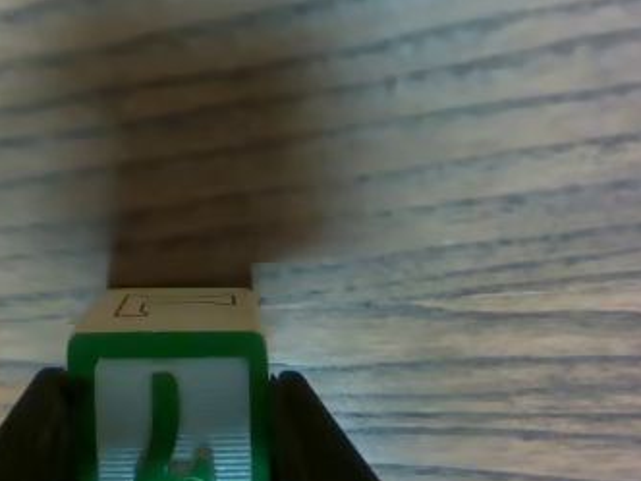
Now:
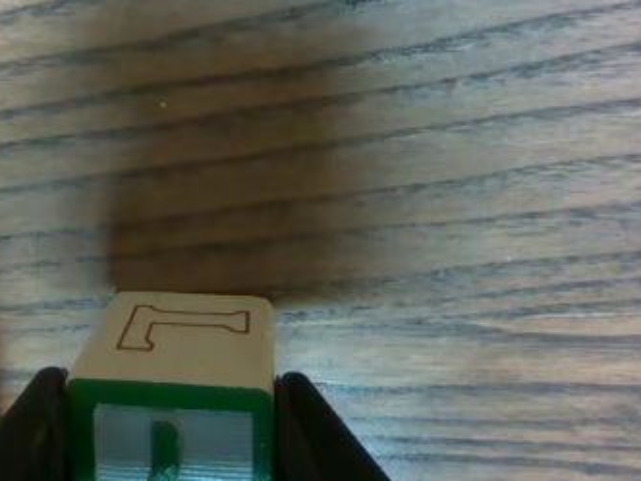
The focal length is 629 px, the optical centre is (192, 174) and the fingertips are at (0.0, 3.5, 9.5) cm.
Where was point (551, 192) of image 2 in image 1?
[484, 181]
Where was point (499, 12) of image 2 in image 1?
[433, 17]
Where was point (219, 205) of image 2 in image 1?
[181, 199]
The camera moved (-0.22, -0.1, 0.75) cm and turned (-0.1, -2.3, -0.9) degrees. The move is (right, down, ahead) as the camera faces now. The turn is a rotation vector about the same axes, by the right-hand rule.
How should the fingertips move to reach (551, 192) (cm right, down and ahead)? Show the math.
Match in image 1: (484, 181)
Lens distortion: small
Without the rotation = (484, 181) rotated by (0.1, 2.3, 0.9) degrees = (515, 185)
Disparity in x = 515 - 551 = -36 px
Pixels from centre = 515 - 192 = 323 px
Depth = (focal length * move right - pixels from centre * move ahead) / disparity = (629 * (-0.22) - 323 * 0.75) / (-36) = (-138.38 - 242.25) / (-36) = -380.63 / (-36) = 10.6 cm
Right of the camera = (x - centre x) * depth / focal length = (551 - 192) * 10.6 / 629 = 6.0 cm
Down from the camera = (y - centre y) * depth / focal length = (192 - 174) * 10.6 / 629 = 0.3 cm
Offset = (right, down, depth) - fingertips = (6.0, 0.3, 10.6) - (0.0, 3.5, 9.5) = (6.0, -3.2, 1.1) cm
Between the fingers? no
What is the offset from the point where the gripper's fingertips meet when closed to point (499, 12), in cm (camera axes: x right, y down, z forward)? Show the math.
Match in image 1: (433, 17)
Lens distortion: small
Without the rotation = (433, 17) rotated by (0.1, 2.3, 0.9) degrees = (465, 17)
Disparity in x = 465 - 499 = -34 px
Pixels from centre = 465 - 192 = 273 px
Depth = (focal length * move right - pixels from centre * move ahead) / disparity = (629 * (-0.22) - 273 * 0.75) / (-34) = (-138.38 - 204.75) / (-34) = -343.13 / (-34) = 10.1 cm
Right of the camera = (x - centre x) * depth / focal length = (499 - 192) * 10.1 / 629 = 4.9 cm
Down from the camera = (y - centre y) * depth / focal length = (12 - 174) * 10.1 / 629 = -2.6 cm
Offset = (right, down, depth) - fingertips = (4.9, -2.6, 10.1) - (0.0, 3.5, 9.5) = (4.9, -6.1, 0.6) cm
Between the fingers? no
